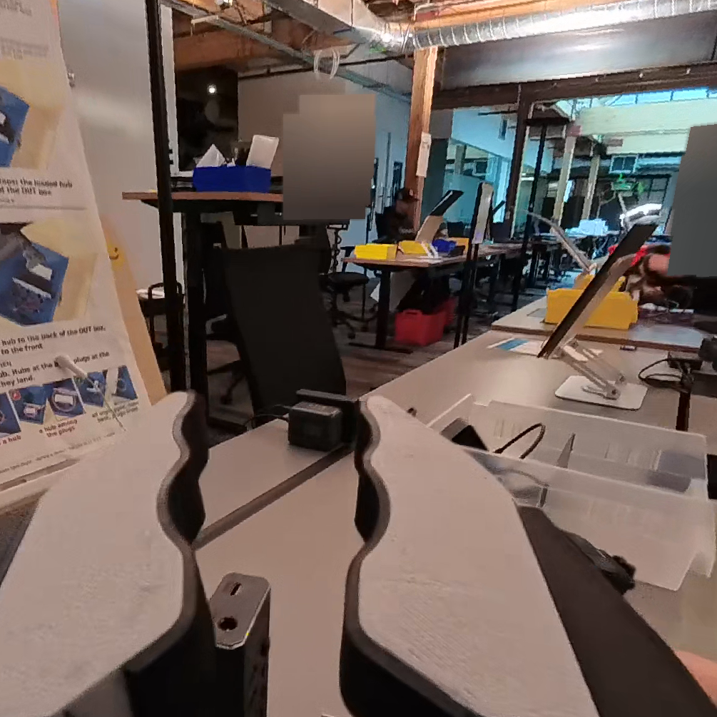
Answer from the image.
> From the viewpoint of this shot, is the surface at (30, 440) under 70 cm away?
Yes.
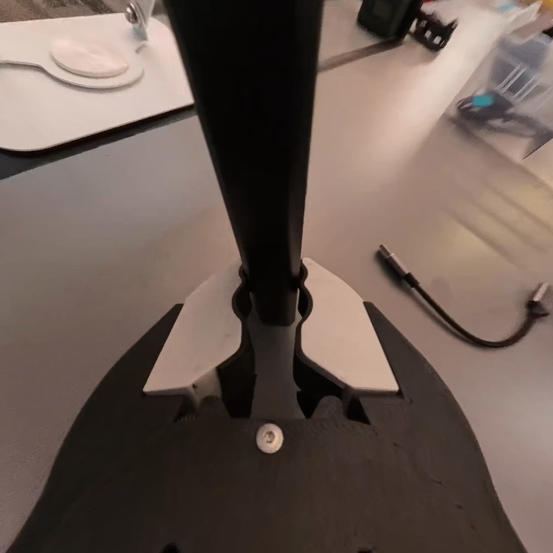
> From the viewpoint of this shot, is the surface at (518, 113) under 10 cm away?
No.
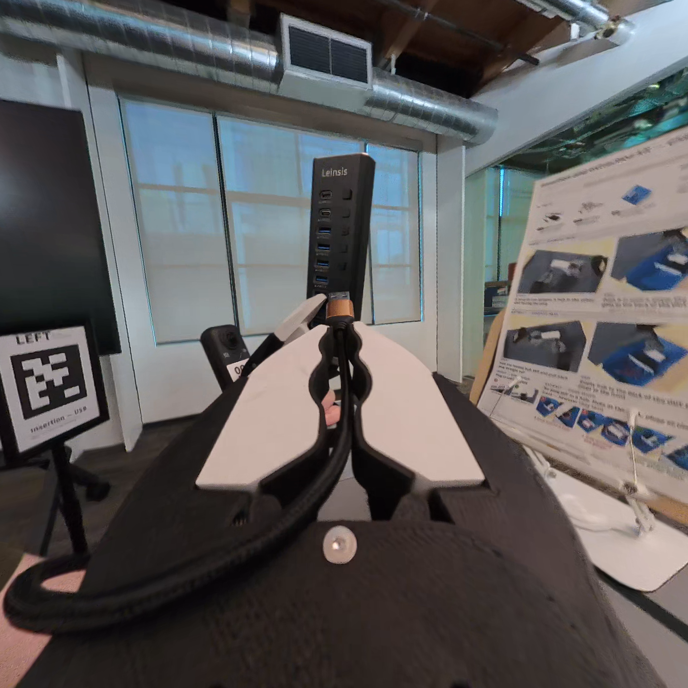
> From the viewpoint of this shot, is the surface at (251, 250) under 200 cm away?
No.
